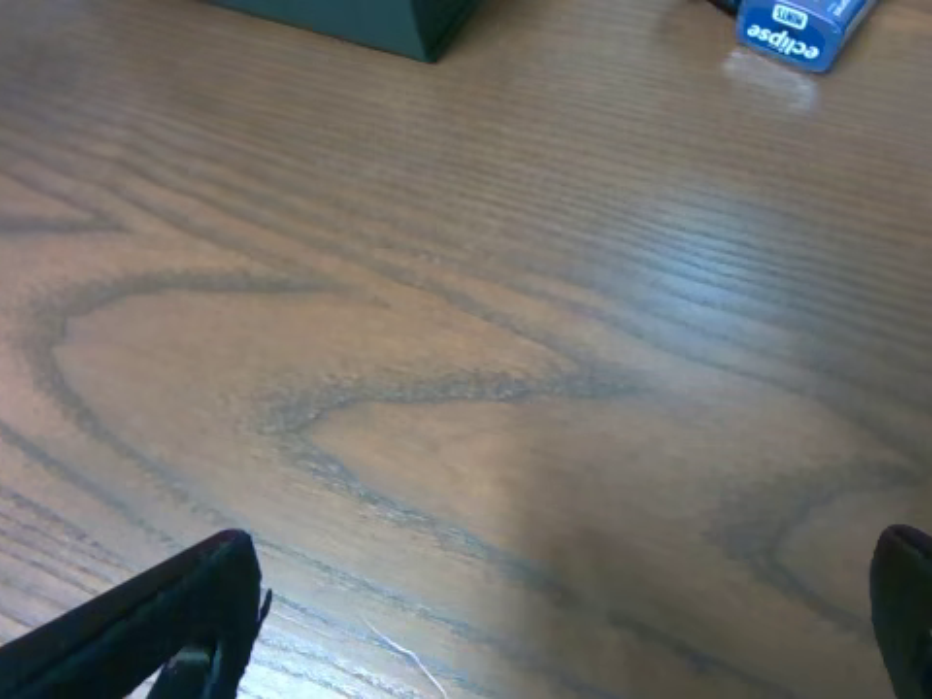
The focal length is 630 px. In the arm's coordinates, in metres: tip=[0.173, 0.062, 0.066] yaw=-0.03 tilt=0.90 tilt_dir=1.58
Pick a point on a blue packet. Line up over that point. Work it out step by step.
Blue packet: pixel (797, 30)
Going straight down, the gripper lands at: (569, 616)
Gap right in the image ≈ 0.085 m
Gap up in the image ≈ 0.200 m
Image right, in the arm's axes = (cos(yaw), sin(yaw)) = (cos(-0.03), sin(-0.03)) = (1.000, -0.030)
Image up, in the arm's axes = (-sin(yaw), cos(yaw)) = (0.030, 1.000)
Move = gap right · image right + gap up · image up = 0.085 · (1.000, -0.030) + 0.200 · (0.030, 1.000) = (0.091, 0.197) m
Target = tip + move = (0.173, 0.062) + (0.091, 0.197) = (0.264, 0.259) m
Distance to move = √(0.091² + 0.197²) = 0.217 m
Lined up before moving (within 0.02 m)? 0.217 ≥ 0.02, so no
